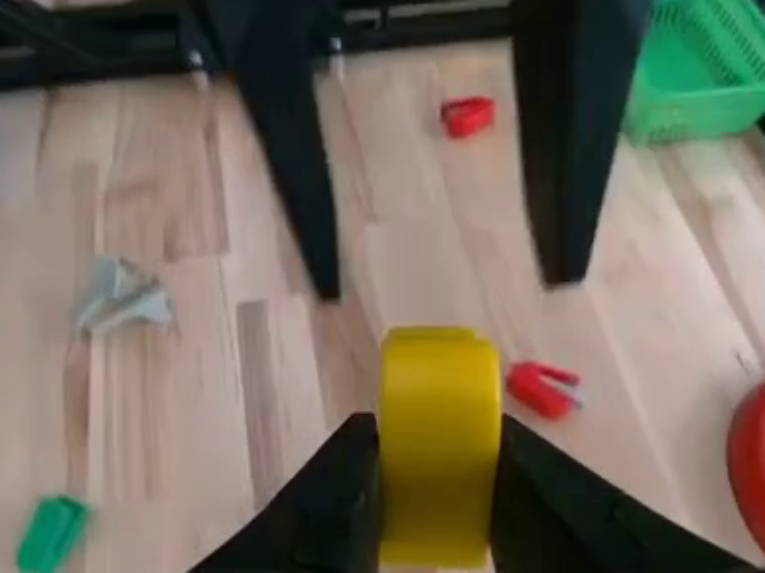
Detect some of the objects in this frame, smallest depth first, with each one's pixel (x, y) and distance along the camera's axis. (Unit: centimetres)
1. red plastic clip: [553, 392]; 35.9 cm
2. red plastic clip: [466, 117]; 46.5 cm

